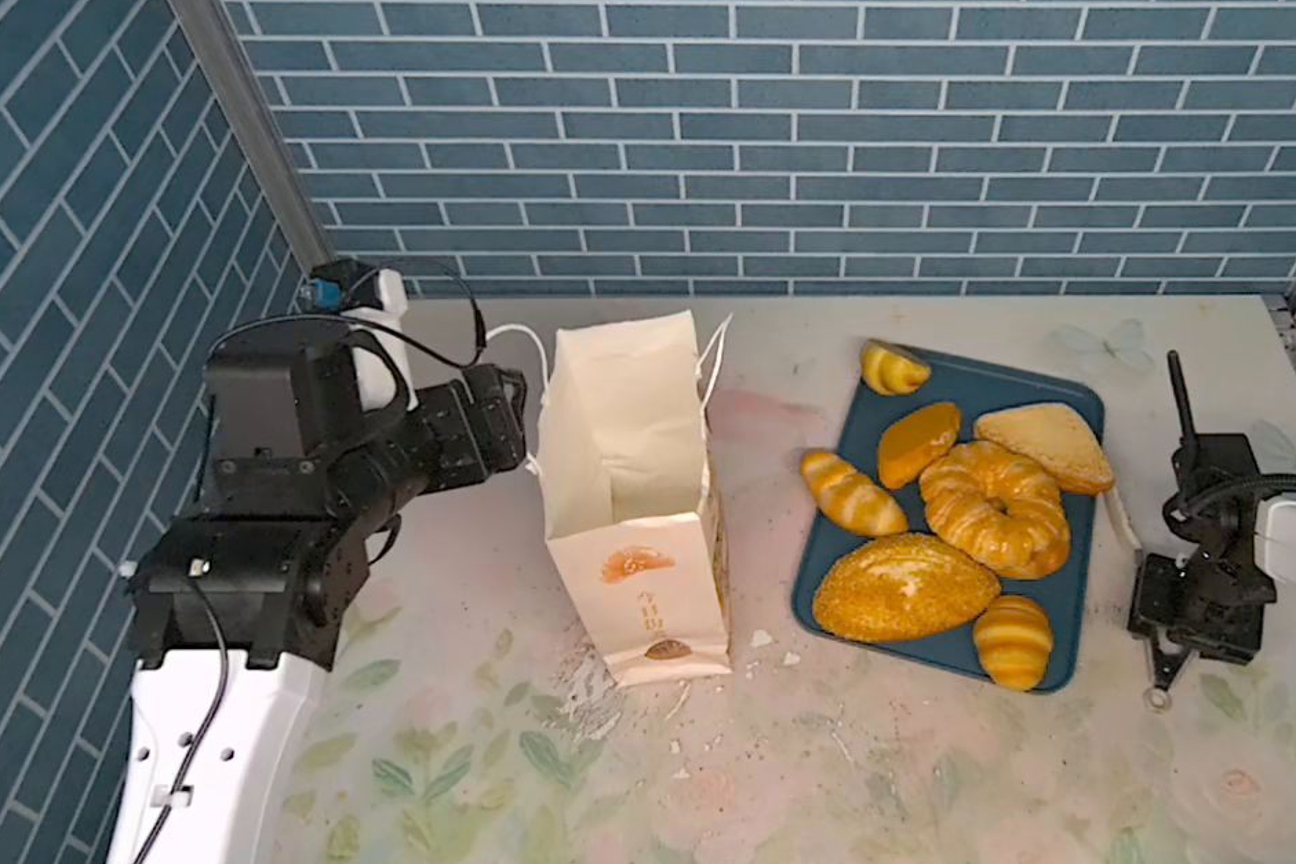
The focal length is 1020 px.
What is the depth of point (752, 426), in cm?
113.1
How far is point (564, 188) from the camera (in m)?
1.164
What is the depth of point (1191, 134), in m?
1.104
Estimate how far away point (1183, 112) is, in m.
1.083
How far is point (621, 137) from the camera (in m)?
1.108
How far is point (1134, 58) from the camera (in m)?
1.036
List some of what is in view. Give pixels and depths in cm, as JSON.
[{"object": "small striped croissant", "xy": [1015, 638], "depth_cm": 91.0}]
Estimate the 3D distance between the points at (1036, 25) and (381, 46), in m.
0.656
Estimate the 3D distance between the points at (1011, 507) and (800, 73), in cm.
48.9
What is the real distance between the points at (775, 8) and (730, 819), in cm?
74.7
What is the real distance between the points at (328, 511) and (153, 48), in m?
0.680
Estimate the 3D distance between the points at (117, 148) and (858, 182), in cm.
71.4
